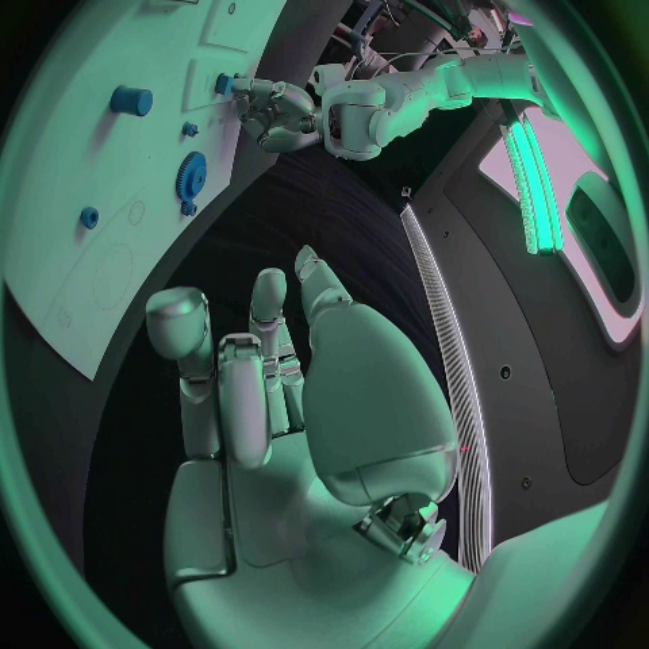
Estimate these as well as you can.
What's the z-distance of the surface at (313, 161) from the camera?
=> 5.7 ft.
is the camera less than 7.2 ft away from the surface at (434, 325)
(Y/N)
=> Y.
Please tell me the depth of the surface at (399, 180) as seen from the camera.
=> 7.9 ft.
